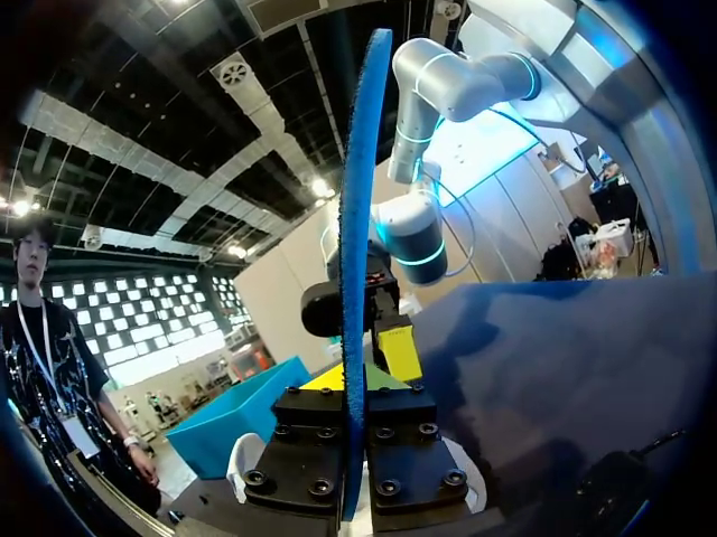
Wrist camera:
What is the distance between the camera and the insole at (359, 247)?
64 millimeters

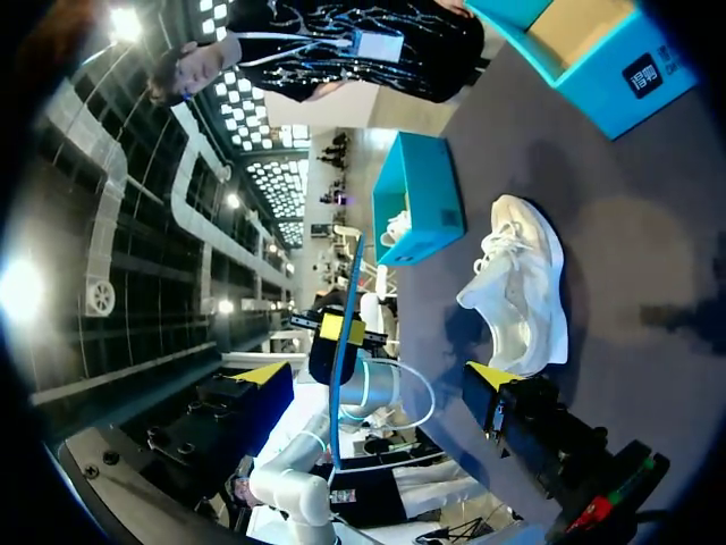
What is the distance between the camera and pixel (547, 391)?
64 millimeters

